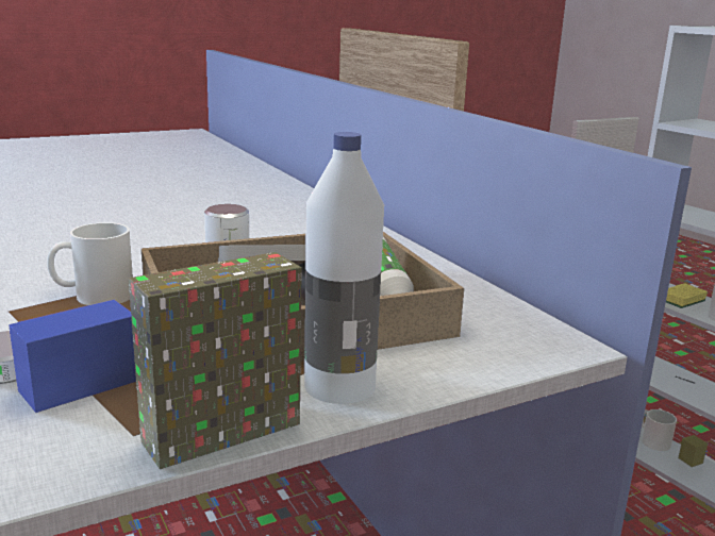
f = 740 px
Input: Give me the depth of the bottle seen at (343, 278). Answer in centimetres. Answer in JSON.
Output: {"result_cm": 82.2}
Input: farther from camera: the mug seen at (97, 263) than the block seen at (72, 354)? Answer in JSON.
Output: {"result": true}
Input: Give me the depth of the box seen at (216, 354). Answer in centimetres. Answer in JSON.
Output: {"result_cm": 74.0}
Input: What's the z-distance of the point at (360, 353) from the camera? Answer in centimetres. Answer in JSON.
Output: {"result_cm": 86.1}
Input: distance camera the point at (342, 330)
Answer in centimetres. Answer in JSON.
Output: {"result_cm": 84.4}
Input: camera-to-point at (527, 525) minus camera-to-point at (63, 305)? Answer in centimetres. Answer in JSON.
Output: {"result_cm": 19.9}
